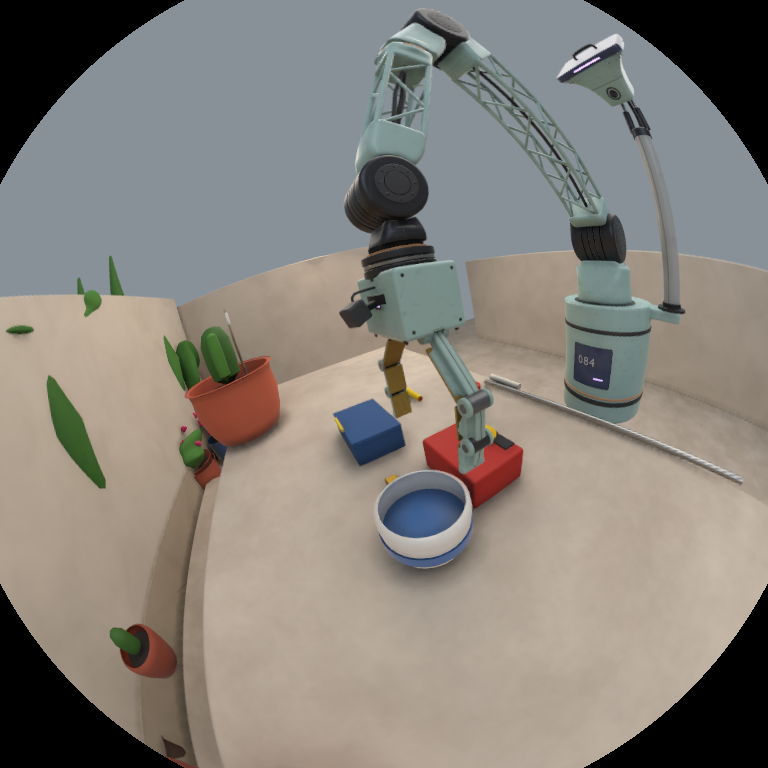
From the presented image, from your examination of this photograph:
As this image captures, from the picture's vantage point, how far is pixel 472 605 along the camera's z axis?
0.24 meters

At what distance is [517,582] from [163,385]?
235.8 centimetres

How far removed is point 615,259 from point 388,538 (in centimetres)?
79.2

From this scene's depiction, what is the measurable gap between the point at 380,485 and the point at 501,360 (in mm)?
2771

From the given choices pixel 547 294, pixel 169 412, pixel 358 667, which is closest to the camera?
pixel 358 667

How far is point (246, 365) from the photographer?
3.125 ft

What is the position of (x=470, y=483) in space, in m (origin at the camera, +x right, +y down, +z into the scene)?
(0.133, 0.153, 0.367)

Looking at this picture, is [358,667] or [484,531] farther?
[484,531]

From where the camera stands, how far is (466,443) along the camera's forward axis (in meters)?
0.26

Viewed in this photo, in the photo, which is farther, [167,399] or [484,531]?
[167,399]

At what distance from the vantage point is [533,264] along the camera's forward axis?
240.6 cm

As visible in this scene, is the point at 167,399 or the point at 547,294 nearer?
the point at 167,399

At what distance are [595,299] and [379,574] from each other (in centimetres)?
77.7

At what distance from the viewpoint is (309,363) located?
9.783ft

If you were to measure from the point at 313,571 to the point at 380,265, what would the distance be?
0.45 m

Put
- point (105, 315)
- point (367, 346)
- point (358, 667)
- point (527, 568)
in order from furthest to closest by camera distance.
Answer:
point (367, 346), point (105, 315), point (527, 568), point (358, 667)

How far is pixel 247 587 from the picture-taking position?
30.3 centimetres

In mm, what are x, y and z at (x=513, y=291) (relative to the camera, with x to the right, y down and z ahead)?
(1623, -1159, 2853)

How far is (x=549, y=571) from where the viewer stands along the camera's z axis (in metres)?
0.24

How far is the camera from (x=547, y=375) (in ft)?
7.36

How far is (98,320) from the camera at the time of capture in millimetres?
823

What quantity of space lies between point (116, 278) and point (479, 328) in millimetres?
4395

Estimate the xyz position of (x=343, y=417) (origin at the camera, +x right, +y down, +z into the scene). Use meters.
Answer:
(-0.105, 0.087, 0.667)
